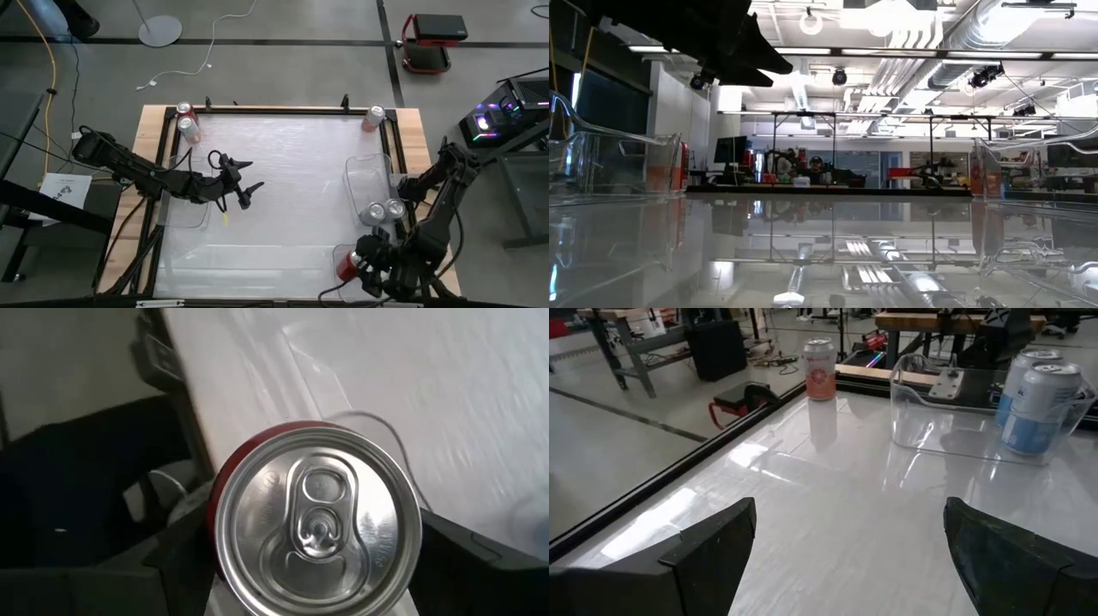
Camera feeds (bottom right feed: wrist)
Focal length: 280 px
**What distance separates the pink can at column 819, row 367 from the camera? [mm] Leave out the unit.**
587

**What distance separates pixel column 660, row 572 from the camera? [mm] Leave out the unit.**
55

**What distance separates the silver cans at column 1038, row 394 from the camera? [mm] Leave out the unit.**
367

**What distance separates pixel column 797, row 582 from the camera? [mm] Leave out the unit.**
283

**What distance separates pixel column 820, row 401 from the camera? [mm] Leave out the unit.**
634

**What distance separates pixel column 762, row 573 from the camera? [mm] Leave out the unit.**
293

